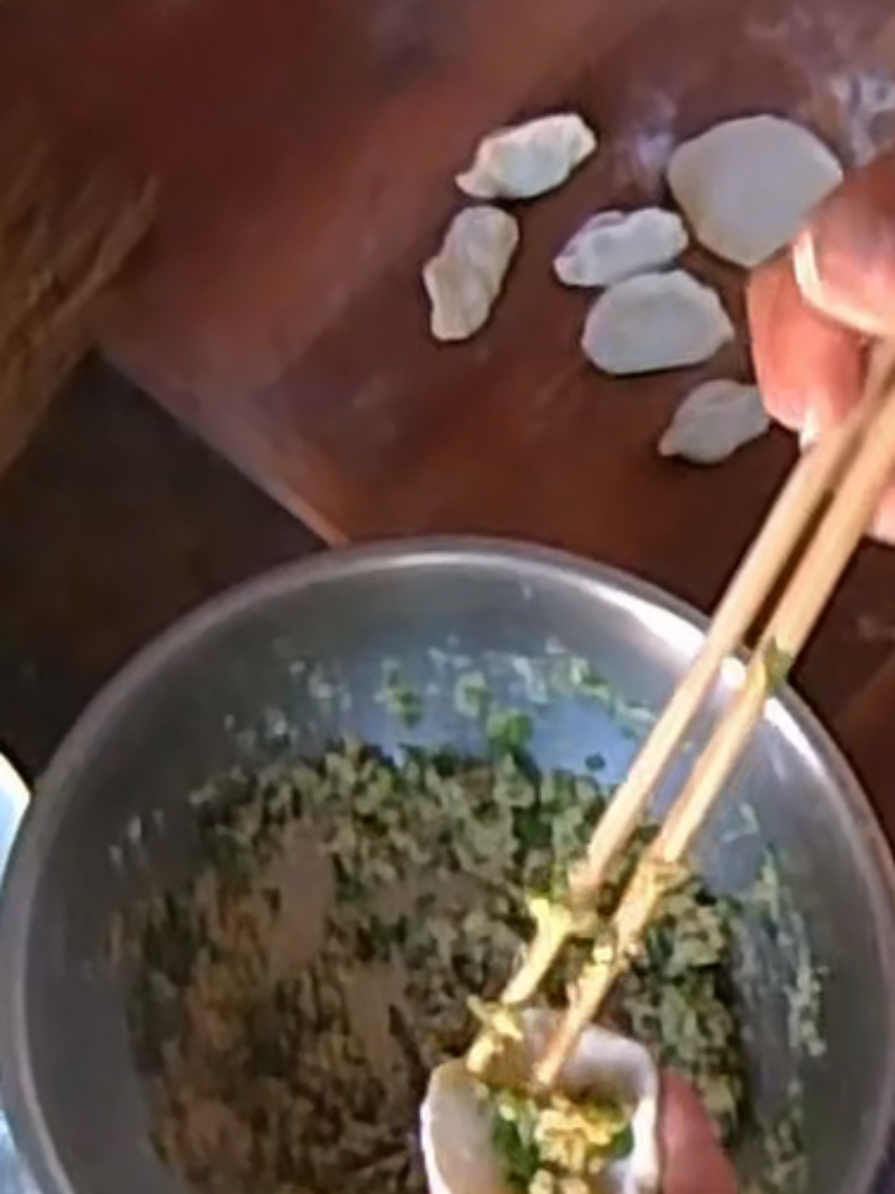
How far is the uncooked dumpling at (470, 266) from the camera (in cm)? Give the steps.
Endpoints: (490, 206), (440, 343)
True size ≈ 5.4 cm
Size in the image = √((490 − 440)² + (343 − 206)²) = 146 px
Focal length ≈ 1800 px
Distance = focal length × true size / size in the image = 1800 × 5.4 / 146 = 66.6 cm
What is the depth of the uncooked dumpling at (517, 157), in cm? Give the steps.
Endpoints: (456, 184), (597, 139)
True size ≈ 5.5 cm
Size in the image = √((597 − 456)² + (184 − 139)²) = 148 px
Distance = focal length × true size / size in the image = 1800 × 5.5 / 148 = 66.9 cm
